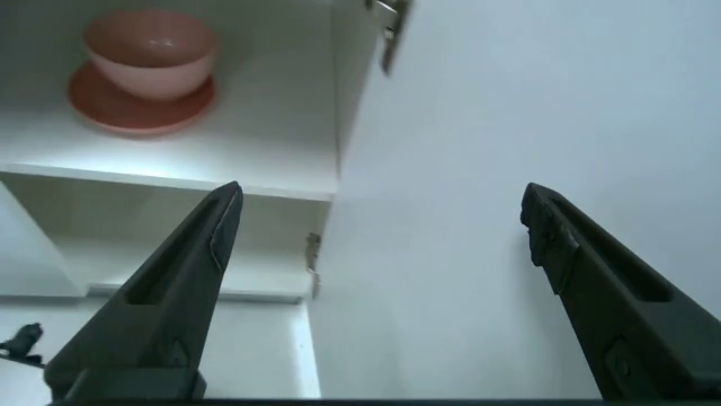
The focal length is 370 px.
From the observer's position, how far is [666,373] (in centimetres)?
6.4

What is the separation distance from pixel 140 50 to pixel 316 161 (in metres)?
0.270

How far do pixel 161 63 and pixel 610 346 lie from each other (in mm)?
558

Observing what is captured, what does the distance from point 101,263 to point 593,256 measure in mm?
705

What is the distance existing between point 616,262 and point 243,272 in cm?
62.0

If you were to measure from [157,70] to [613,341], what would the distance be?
44.8 centimetres

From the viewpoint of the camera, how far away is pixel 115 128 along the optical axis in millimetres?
404

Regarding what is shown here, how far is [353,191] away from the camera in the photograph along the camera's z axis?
360 mm

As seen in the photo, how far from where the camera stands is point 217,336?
0.681 meters

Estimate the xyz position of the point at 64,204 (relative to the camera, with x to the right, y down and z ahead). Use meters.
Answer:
(-0.513, -0.001, 0.641)

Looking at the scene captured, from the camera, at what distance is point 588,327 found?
0.281 feet

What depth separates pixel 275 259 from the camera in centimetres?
66.3

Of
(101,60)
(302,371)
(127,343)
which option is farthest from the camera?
(302,371)

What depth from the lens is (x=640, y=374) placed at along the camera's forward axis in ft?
0.227

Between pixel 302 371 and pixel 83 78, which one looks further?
pixel 302 371

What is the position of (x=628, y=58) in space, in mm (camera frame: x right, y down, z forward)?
(75, -41, 100)

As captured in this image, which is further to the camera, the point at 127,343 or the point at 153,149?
the point at 153,149

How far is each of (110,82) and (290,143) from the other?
22.7cm

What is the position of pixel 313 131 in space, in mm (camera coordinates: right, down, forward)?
(-56, -96, 479)

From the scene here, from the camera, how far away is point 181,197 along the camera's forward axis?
27.29 inches

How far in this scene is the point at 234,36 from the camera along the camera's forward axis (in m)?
0.566

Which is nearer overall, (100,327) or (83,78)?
(100,327)

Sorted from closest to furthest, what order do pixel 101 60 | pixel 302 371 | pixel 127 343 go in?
1. pixel 127 343
2. pixel 101 60
3. pixel 302 371
